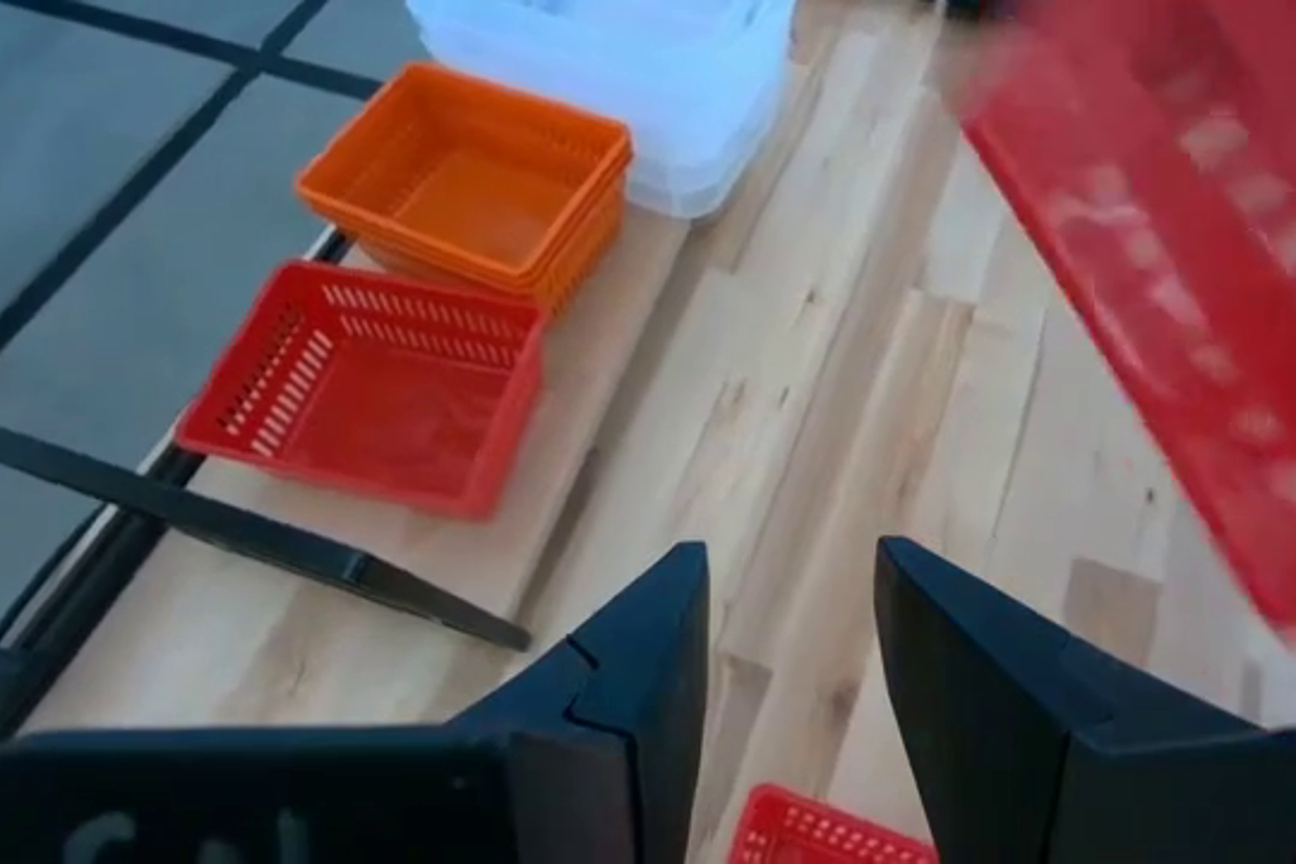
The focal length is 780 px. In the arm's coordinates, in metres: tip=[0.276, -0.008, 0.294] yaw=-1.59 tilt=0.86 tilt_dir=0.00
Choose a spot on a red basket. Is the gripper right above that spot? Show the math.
Red basket: at (370, 387)
Where the gripper would land: (750, 789)
Offset right in the picture ≈ -0.218 m
Offset up in the picture ≈ 0.209 m
Picture right, in the arm's axes = (cos(yaw), sin(yaw)) = (cos(-1.59), sin(-1.59)) = (-0.019, -1.000)
Picture up, in the arm's axes = (-sin(yaw), cos(yaw)) = (1.000, -0.019)
Move = offset right · picture right + offset up · picture up = -0.218 · (-0.019, -1.000) + 0.209 · (1.000, -0.019) = (0.213, 0.214) m
New position = tip + move = (0.276, -0.008) + (0.213, 0.214) = (0.489, 0.206) m
Distance to move = √(0.213² + 0.214²) = 0.302 m
Lined up (within 0.02 m)? 0.302 ≥ 0.02, so no
